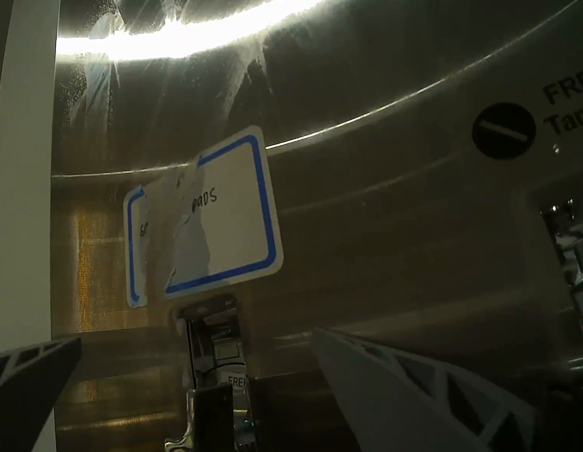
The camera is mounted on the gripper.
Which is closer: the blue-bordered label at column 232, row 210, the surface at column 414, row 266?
the surface at column 414, row 266
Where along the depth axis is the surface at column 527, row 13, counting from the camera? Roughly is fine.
106 millimeters
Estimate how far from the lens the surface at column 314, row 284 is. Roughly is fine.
123 millimeters
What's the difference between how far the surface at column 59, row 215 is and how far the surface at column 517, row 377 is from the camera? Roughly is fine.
124 millimeters
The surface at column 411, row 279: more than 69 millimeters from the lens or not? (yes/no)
yes
